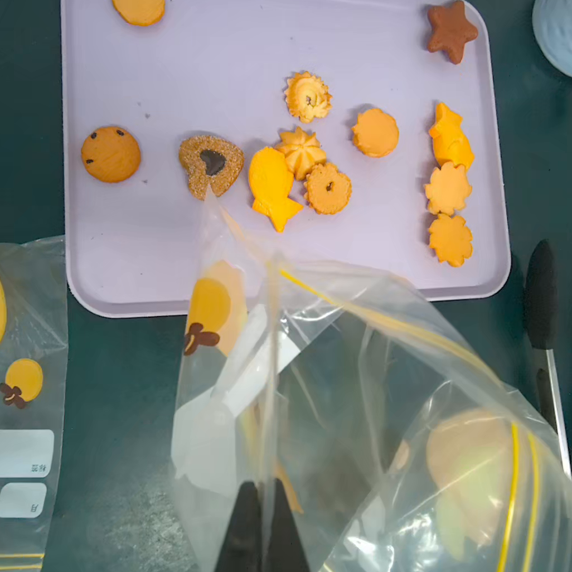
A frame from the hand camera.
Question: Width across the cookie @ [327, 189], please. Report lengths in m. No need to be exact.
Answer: 0.04 metres.

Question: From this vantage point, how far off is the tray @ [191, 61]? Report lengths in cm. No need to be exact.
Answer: 31 centimetres.

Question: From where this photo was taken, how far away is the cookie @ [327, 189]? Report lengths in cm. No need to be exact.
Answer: 32 centimetres.

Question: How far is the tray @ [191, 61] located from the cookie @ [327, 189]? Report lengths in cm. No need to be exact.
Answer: 15 centimetres.

